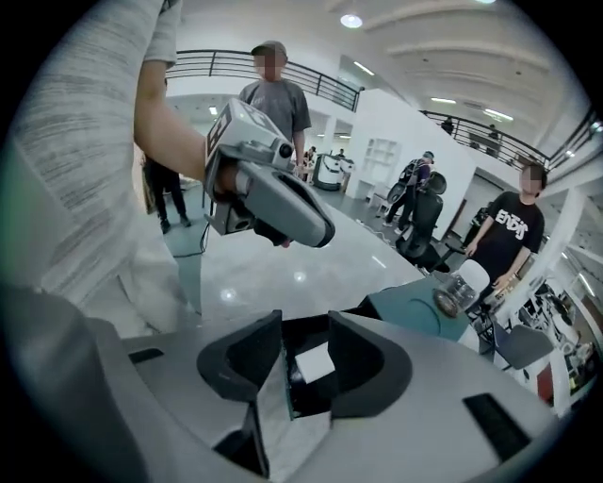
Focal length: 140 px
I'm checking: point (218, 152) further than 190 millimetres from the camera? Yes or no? no
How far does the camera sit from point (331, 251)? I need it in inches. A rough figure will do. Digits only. 18
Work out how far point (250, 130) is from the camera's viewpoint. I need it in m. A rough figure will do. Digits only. 0.12
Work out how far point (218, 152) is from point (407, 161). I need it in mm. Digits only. 4260
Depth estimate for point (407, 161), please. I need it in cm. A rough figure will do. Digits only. 282
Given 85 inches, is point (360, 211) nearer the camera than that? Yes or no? no
